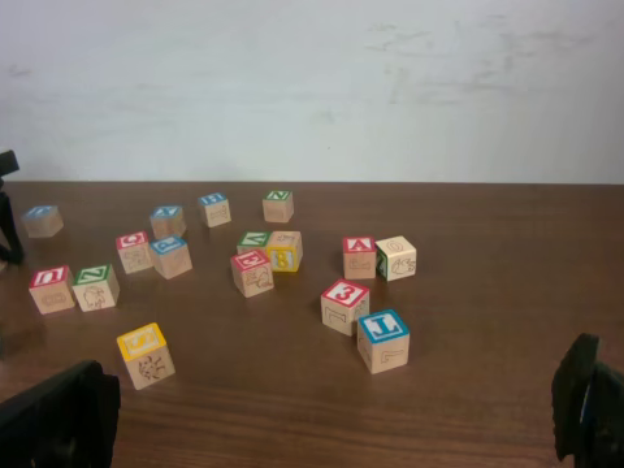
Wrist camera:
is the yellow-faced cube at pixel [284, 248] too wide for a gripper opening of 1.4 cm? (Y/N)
Y
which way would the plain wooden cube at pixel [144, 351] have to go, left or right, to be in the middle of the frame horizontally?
right
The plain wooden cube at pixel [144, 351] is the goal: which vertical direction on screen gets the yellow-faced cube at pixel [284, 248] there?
down
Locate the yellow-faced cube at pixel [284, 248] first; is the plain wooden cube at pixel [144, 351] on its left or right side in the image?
left
